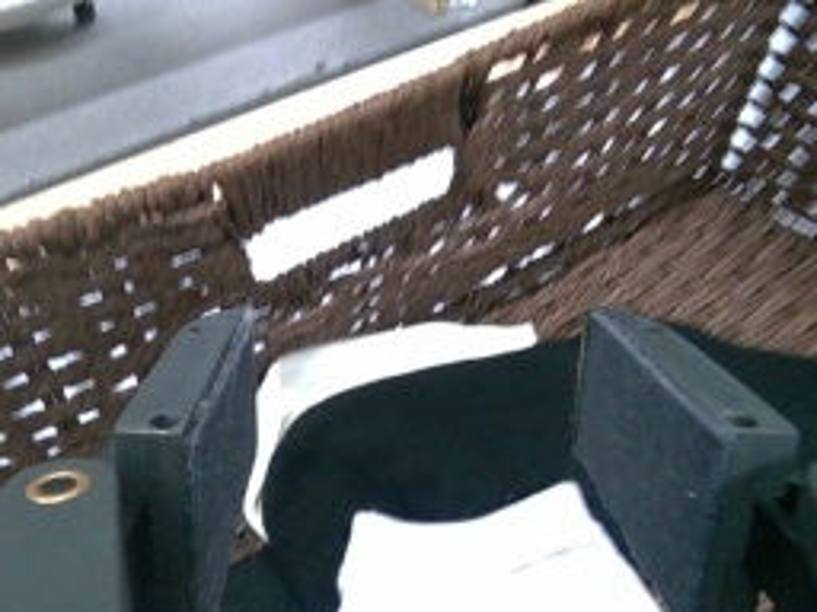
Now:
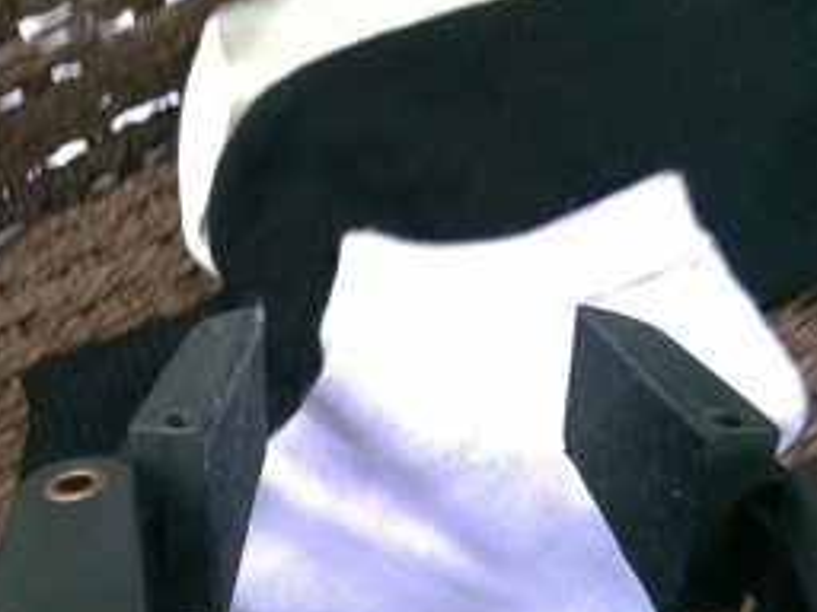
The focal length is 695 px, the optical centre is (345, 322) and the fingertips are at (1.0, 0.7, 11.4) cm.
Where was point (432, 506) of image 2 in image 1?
out of view
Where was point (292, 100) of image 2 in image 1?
[323, 418]
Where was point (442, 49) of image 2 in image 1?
[423, 390]
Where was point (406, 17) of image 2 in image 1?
[401, 368]
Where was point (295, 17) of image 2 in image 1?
[327, 362]
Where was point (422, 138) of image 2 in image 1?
[409, 449]
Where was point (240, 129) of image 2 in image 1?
[288, 435]
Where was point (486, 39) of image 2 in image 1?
[453, 386]
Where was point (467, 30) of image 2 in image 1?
[441, 379]
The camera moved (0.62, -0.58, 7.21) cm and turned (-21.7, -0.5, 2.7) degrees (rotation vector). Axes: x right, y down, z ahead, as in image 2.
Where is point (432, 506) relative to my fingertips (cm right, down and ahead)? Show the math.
In image 1: out of view, so can't triangulate
Depth ≈ 13.2 cm
Right of the camera = (x − centre x) × depth ÷ focal length = (432 − 345) × 13.2 ÷ 695 = 1.7 cm
Down from the camera = (y − centre y) × depth ÷ focal length = (506 − 322) × 13.2 ÷ 695 = 3.5 cm
From the fingertips = (right, down, depth) − fingertips = (1.7, 3.5, 13.2) − (1.0, 0.7, 11.4) = (0.7, 2.8, 1.8) cm
Between the fingers? no
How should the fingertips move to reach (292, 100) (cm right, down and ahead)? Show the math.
In image 1: (323, 418)
Lens distortion: small
With the camera's turn undone = (323, 418) rotated by (21.7, 0.5, -2.7) degrees = (327, 152)
Parallax in y = 152 − 100 = 52 px
Pixels from centre = 152 − 322 = -170 px
Depth = (focal length × move down − pixels from centre × move ahead) ÷ parallax = (695 × (-0.58) − (-170) × 7.21) ÷ 52 = (-403.1 − (-1225.7)) ÷ 52 = 822.6 ÷ 52 = 15.8 cm
Right of the camera = (x − centre x) × depth ÷ focal length = (292 − 345) × 15.8 ÷ 695 = -1.2 cm
Down from the camera = (y − centre y) × depth ÷ focal length = (100 − 322) × 15.8 ÷ 695 = -5.0 cm
From the fingertips = (right, down, depth) − fingertips = (-1.2, -5.0, 15.8) − (1.0, 0.7, 11.4) = (-2.2, -5.7, 4.4) cm
Between the fingers? no
